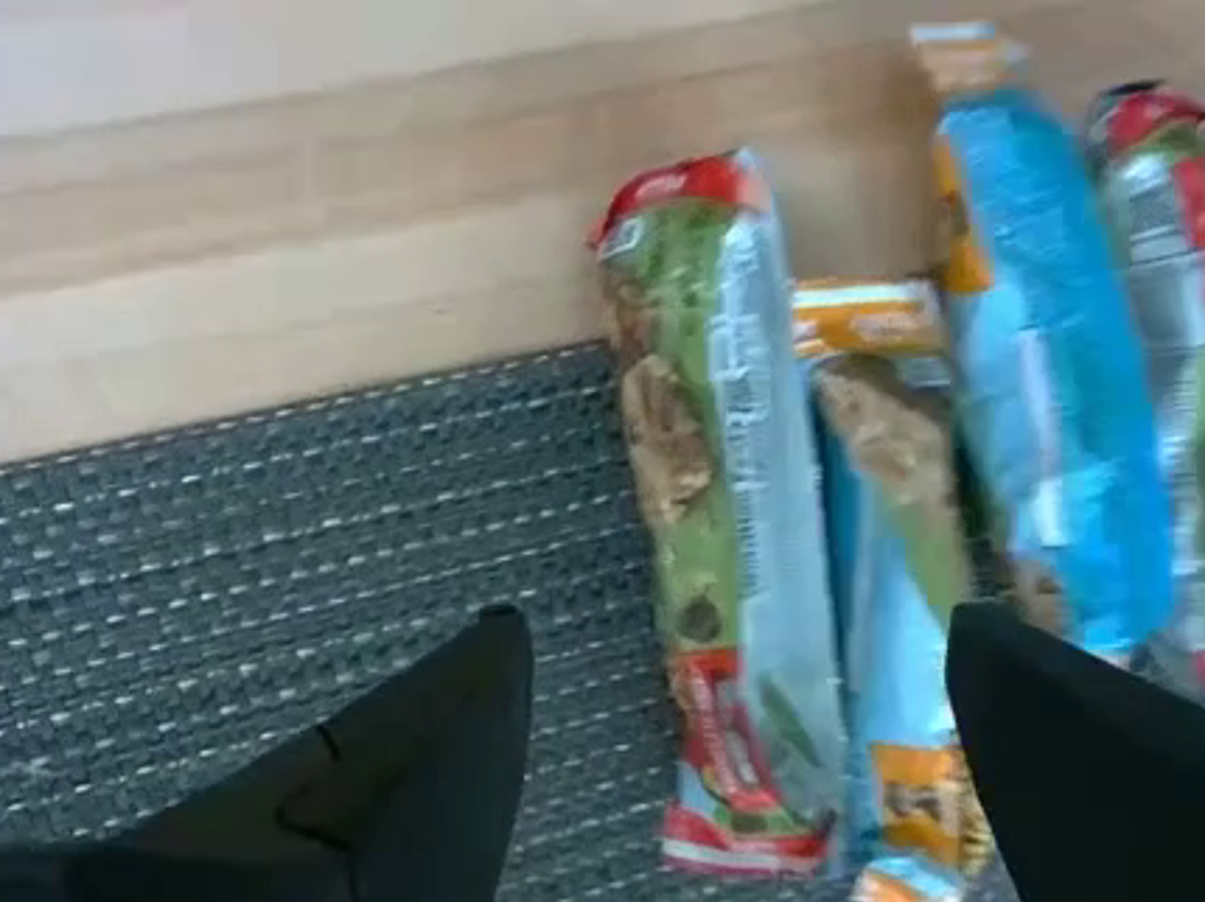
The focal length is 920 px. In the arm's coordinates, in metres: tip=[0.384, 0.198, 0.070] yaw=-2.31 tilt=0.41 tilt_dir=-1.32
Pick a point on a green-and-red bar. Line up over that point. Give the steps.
Green-and-red bar: pixel (718, 519)
Going straight down, the gripper lands at: (672, 601)
Gap right in the picture ≈ 0.007 m
Gap up in the picture ≈ 0.015 m
Picture right, in the arm's axes = (cos(yaw), sin(yaw)) = (cos(-2.31), sin(-2.31)) = (-0.674, -0.739)
Picture up, in the arm's axes = (-sin(yaw), cos(yaw)) = (0.739, -0.674)
Move = gap right × picture right + gap up × picture up = 0.007 × (-0.674, -0.739) + 0.015 × (0.739, -0.674) = (0.006, -0.015) m
Target = tip + move = (0.384, 0.198) + (0.006, -0.015) = (0.390, 0.183) m
Length of the move = √(0.006² + (-0.015)²) = 0.016 m
Already lined up (within 0.02 m)? 0.016 < 0.02, so yes
